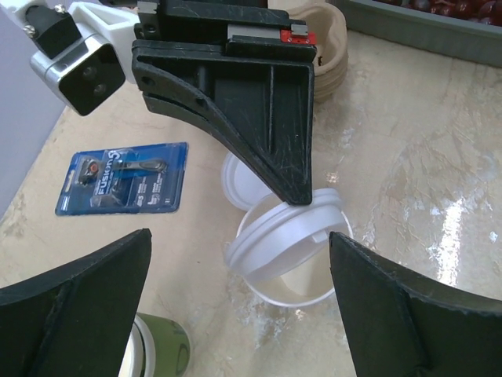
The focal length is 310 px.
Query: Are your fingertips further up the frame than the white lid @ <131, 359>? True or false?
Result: True
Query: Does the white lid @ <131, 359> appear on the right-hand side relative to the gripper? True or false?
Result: False
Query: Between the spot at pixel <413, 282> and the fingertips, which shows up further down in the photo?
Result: The spot at pixel <413, 282>
